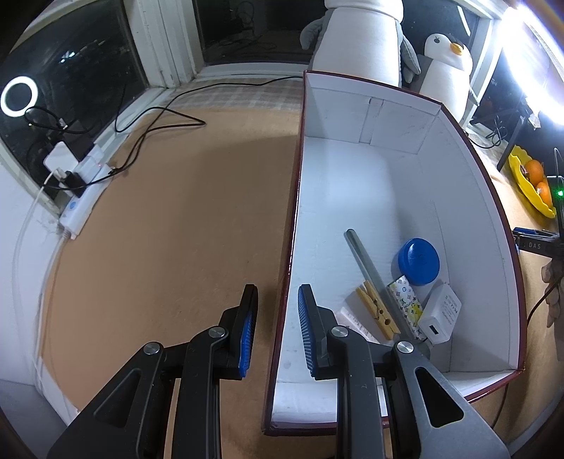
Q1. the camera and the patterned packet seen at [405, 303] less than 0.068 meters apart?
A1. No

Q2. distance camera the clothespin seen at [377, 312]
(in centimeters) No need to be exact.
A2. I'd estimate 17 centimeters.

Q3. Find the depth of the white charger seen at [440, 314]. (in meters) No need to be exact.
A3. Estimated at 0.14 meters.

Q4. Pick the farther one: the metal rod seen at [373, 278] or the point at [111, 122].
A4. The more distant is the point at [111, 122].

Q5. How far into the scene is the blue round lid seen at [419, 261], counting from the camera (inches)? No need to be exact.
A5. I'd estimate 7 inches.

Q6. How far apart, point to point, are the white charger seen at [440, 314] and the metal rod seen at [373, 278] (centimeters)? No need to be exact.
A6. Just about 8 centimeters.

